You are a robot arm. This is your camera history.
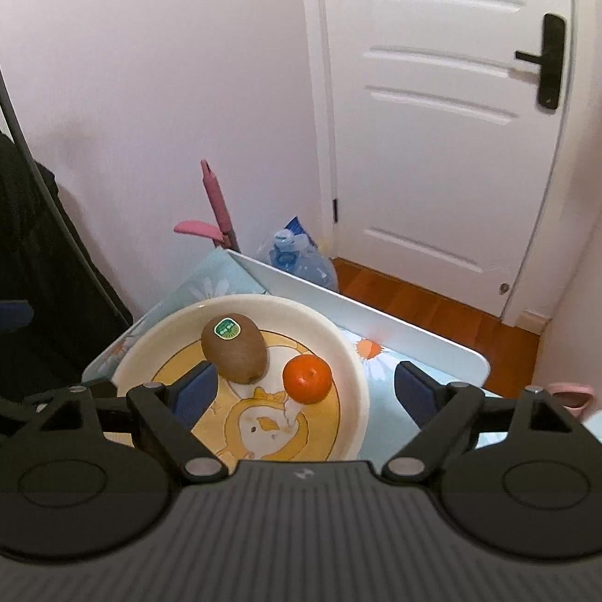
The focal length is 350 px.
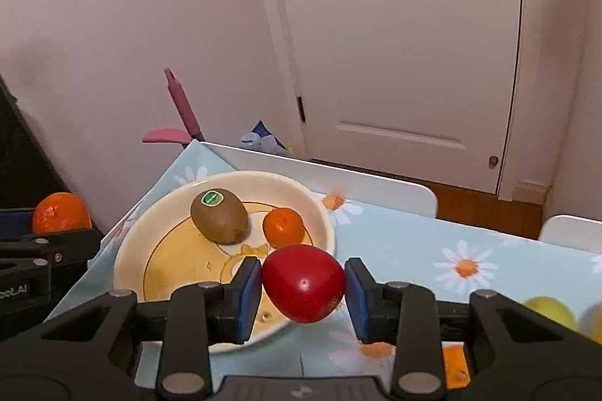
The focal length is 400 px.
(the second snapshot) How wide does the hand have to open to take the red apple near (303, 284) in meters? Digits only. 0.029
